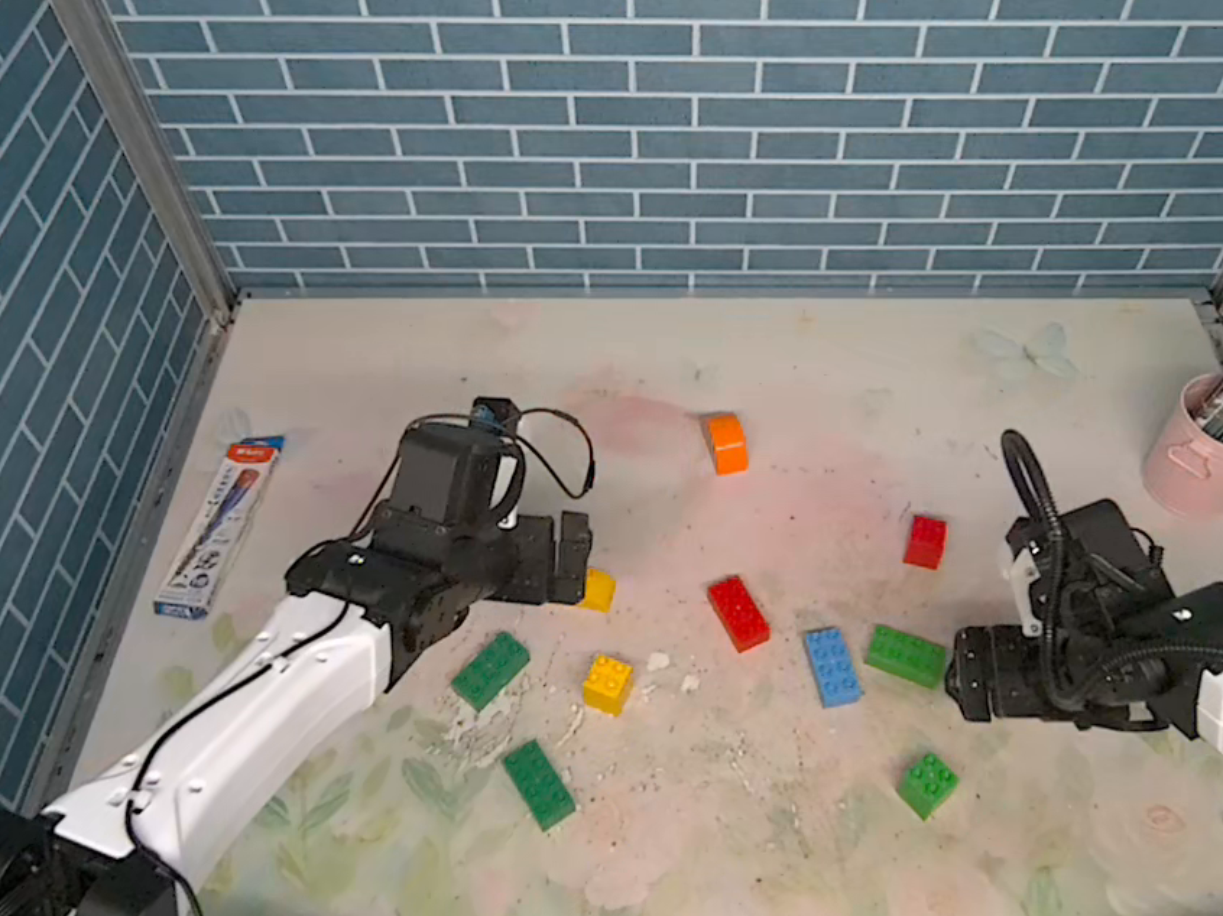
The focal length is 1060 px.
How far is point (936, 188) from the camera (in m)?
1.158
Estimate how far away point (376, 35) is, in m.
1.015
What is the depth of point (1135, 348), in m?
1.225
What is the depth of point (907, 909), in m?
0.813
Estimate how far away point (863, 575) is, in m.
1.010
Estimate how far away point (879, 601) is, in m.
0.988
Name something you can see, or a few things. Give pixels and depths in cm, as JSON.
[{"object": "red long lego brick", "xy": [745, 623], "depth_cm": 96.2}, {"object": "green long lego", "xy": [531, 769], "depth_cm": 87.2}, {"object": "pink pen cup", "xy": [1189, 468], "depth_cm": 100.1}, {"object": "pen package box", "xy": [234, 489], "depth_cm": 104.6}, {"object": "orange half-round lego", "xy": [723, 431], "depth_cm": 110.2}]
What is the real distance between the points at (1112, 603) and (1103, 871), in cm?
31.2
